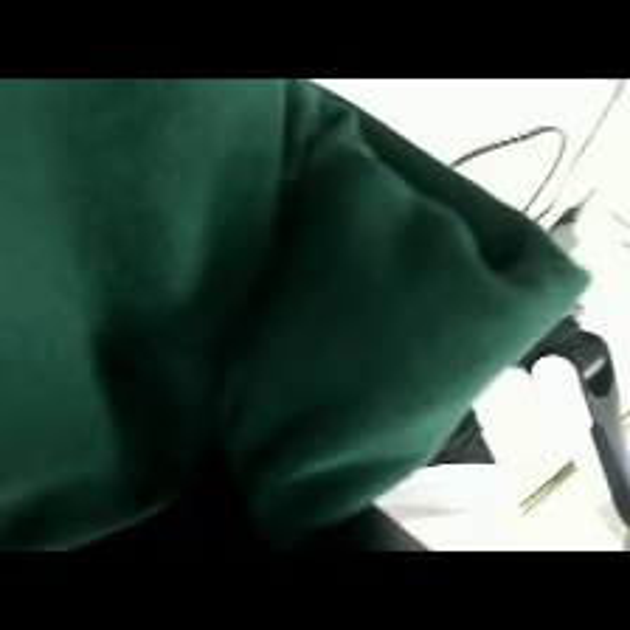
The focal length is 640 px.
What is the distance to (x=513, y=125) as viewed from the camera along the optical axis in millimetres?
635
